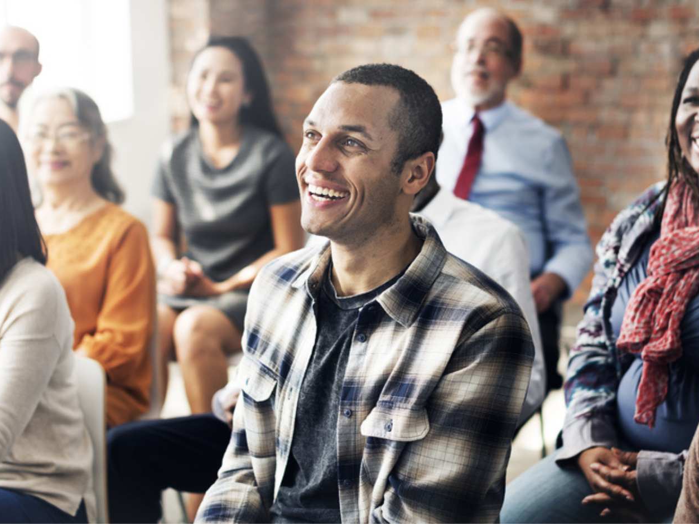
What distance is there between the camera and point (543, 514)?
1.75m

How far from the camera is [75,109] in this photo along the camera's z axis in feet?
7.89

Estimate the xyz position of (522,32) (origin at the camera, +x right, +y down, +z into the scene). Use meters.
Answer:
(0.87, -1.15, 4.59)

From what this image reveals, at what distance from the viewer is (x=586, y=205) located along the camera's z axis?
472 cm

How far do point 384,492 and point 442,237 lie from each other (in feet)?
2.59

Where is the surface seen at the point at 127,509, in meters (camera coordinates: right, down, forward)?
(-0.50, 0.56, 2.06)

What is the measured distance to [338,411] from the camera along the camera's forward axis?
1.44 m

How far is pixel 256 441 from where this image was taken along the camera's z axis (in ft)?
5.15

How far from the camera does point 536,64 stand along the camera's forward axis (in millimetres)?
4613

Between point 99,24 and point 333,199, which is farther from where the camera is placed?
point 99,24

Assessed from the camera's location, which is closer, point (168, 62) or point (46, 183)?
point (46, 183)

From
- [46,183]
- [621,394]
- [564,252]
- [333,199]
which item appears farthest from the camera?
[564,252]

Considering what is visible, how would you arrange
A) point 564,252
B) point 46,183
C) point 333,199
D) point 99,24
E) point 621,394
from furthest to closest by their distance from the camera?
point 99,24 → point 564,252 → point 46,183 → point 621,394 → point 333,199

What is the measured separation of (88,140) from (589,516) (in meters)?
1.58

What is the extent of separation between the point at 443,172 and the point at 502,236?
38.7 inches

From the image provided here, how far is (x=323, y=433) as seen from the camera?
1.48 metres

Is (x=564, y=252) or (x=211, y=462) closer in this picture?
(x=211, y=462)

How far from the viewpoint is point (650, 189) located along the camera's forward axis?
6.39 ft

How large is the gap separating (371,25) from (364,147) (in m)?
3.60

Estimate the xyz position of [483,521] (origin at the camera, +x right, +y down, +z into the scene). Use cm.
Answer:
(20, 39, 139)

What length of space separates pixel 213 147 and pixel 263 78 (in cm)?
29

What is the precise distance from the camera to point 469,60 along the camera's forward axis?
3.14m

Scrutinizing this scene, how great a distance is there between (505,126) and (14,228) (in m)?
1.84
